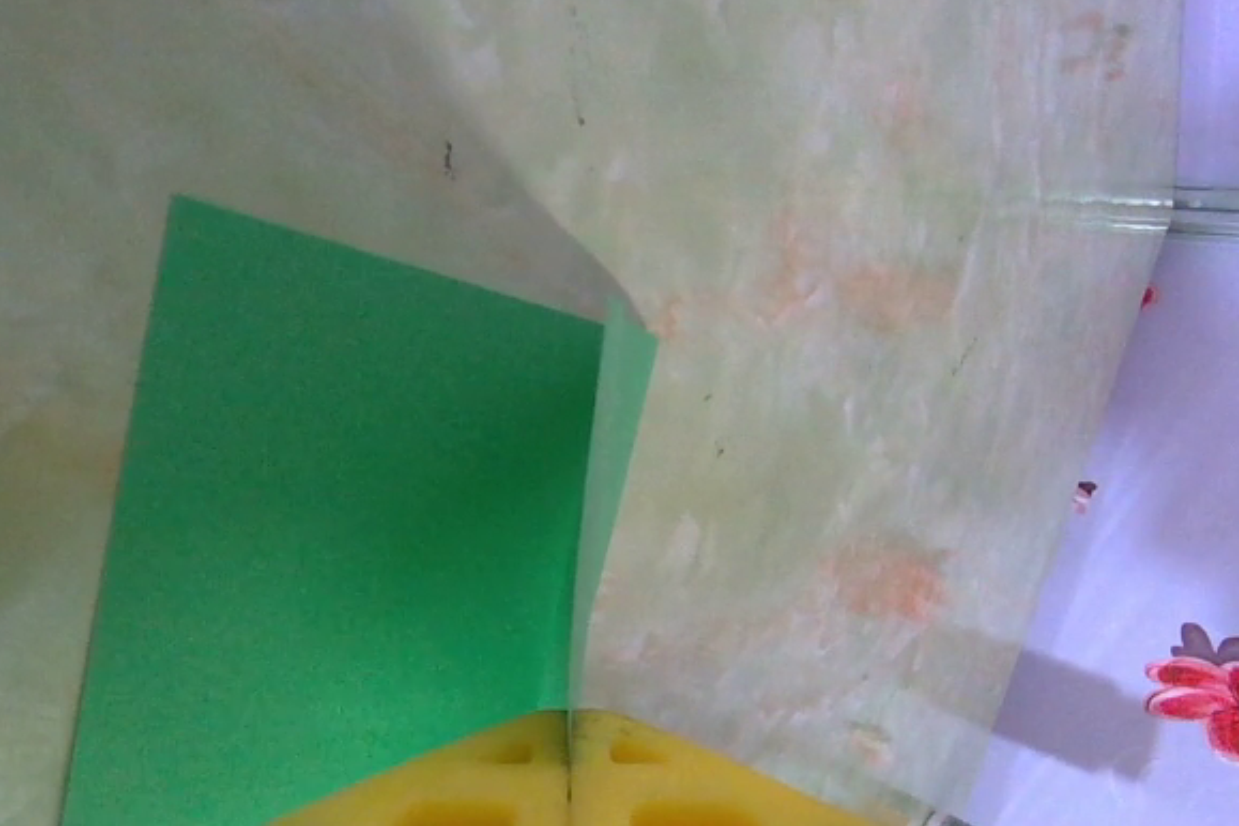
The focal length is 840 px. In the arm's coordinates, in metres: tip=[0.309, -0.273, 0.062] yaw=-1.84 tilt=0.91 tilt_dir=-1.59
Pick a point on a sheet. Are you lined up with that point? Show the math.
Sheet: pixel (347, 570)
Going straight down, the gripper lands at: (325, 577)
Error right in the picture: about 0.004 m
Error up in the picture: about 0.000 m
Picture right, in the arm's axes = (cos(yaw), sin(yaw)) = (cos(-1.84), sin(-1.84)) = (-0.266, -0.964)
Picture up, in the arm's axes = (-sin(yaw), cos(yaw)) = (0.964, -0.266)
Move = error right * picture right + error up * picture up = 0.004 * (-0.266, -0.964) + 0.000 * (0.964, -0.266) = (-0.001, -0.004) m
New position = tip + move = (0.309, -0.273) + (-0.001, -0.004) = (0.308, -0.277) m
Length of the move = sqrt((-0.001)^2 + (-0.004)^2) = 0.004 m
Lined up (within 0.02 m)? 0.004 < 0.02, so yes
